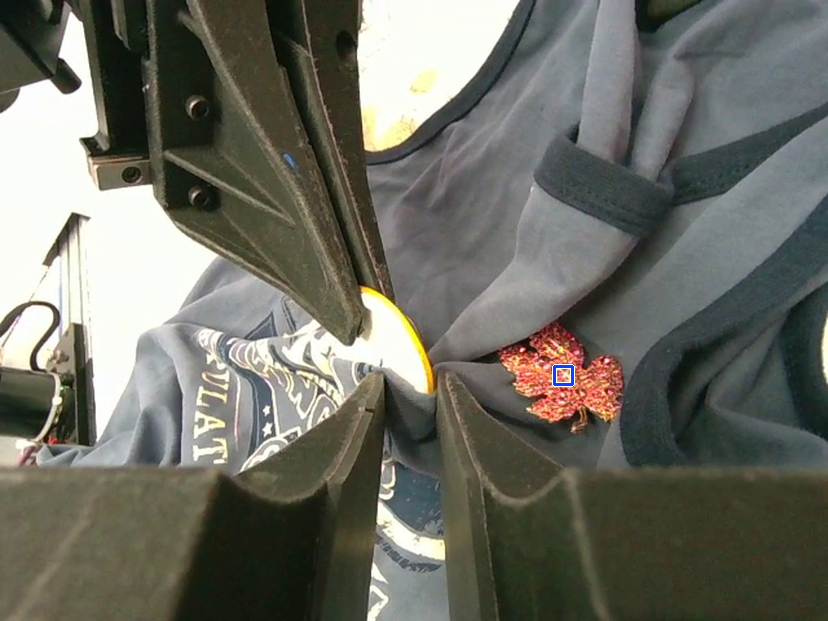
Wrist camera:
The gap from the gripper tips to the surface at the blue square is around 4.6 centimetres.
